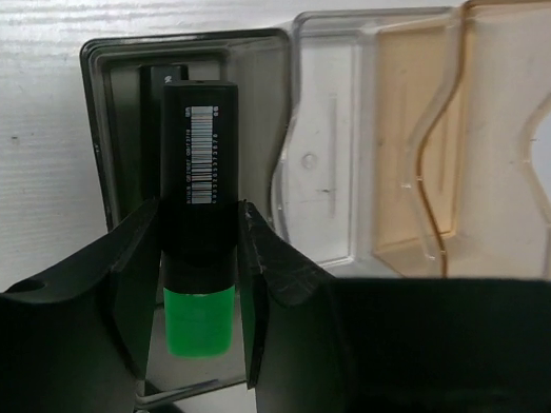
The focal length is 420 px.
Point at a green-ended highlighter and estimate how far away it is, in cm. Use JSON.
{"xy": [199, 110], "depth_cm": 12.8}
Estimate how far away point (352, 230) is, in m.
0.271
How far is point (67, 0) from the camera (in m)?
0.195
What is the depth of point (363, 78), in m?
0.246
